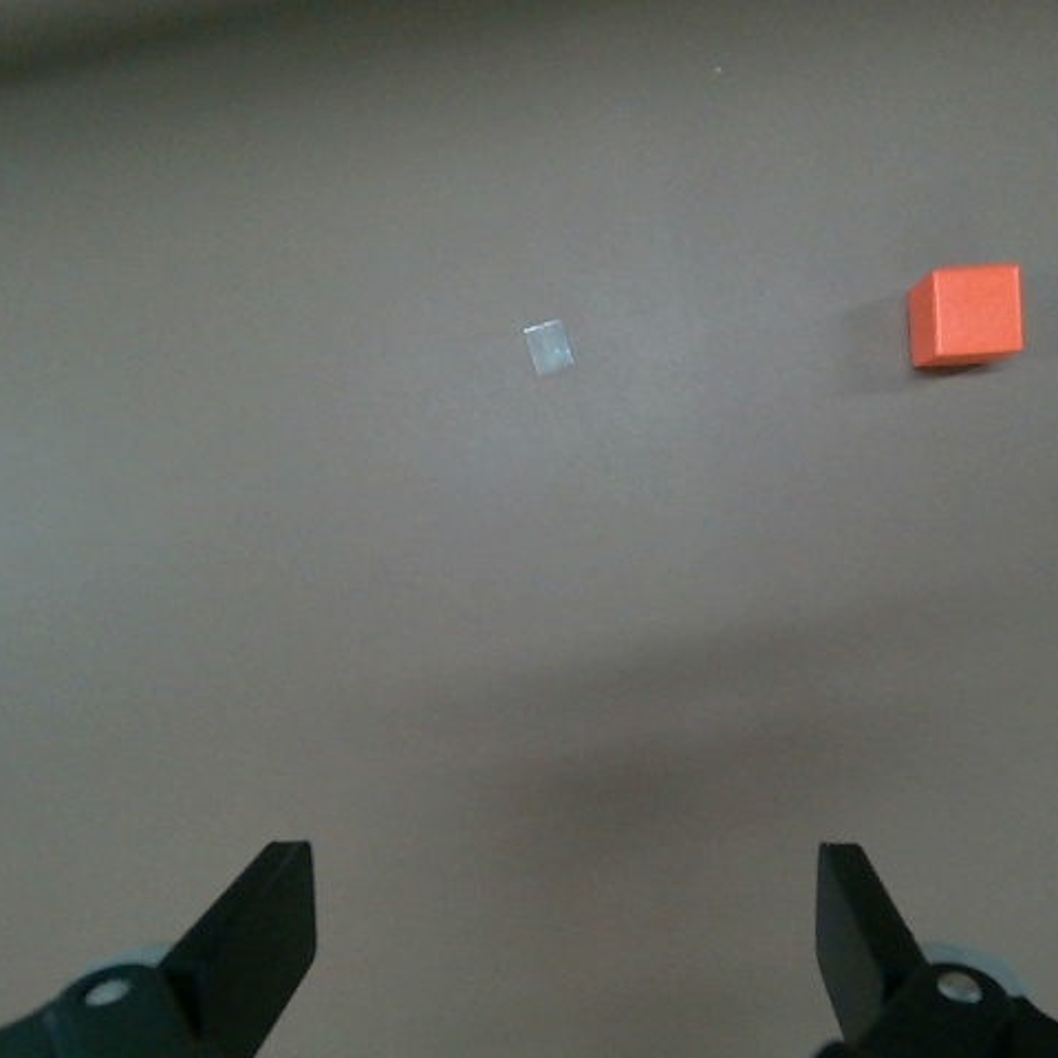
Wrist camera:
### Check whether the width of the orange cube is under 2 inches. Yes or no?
No

